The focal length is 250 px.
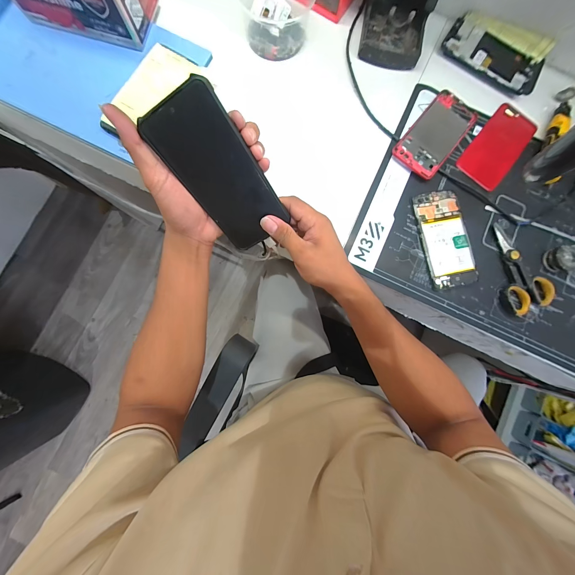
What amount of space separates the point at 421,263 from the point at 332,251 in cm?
17.2

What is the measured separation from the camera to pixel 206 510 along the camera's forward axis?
18.4cm

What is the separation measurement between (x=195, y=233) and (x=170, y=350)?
0.15 metres

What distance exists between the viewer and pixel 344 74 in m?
0.41

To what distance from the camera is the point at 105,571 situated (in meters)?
0.15

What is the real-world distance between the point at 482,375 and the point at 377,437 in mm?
557

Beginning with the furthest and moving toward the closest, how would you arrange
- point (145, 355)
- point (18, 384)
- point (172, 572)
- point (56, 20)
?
point (18, 384), point (56, 20), point (145, 355), point (172, 572)

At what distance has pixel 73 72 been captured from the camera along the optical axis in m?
0.39

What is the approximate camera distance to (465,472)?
23.4cm

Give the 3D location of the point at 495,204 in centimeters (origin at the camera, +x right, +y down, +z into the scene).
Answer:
(33.0, -13.2, 40.0)

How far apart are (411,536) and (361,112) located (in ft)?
1.66

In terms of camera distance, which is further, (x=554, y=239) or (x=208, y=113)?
(x=554, y=239)

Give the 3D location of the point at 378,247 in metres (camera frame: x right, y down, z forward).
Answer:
(0.138, -0.061, 0.383)

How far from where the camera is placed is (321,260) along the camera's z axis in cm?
29.9

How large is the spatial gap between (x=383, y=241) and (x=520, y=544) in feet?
1.06

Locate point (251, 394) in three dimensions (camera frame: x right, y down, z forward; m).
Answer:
(-0.069, 0.202, 0.476)

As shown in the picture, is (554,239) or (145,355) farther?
(554,239)

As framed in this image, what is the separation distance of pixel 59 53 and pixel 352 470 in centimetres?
67.2

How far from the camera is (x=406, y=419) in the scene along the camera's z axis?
0.35m

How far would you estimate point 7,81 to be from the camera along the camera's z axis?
0.38 m

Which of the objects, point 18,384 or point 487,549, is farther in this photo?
point 18,384

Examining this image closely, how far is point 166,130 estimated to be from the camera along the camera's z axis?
23.4 cm

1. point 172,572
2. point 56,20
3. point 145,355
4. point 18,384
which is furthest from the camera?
point 18,384
